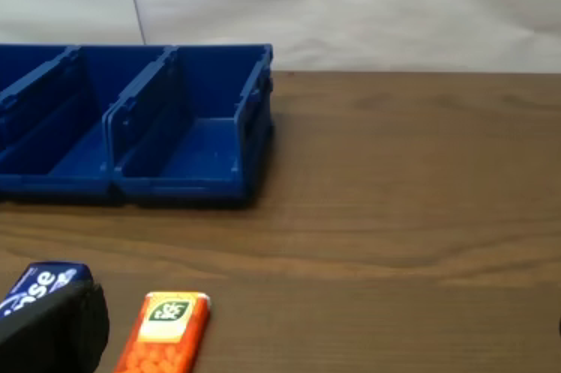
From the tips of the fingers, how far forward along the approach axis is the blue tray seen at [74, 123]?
Something like 33.5cm.
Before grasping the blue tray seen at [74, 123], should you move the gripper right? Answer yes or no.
No.
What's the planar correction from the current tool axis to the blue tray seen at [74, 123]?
Move 25.7cm left and 13.5cm down.
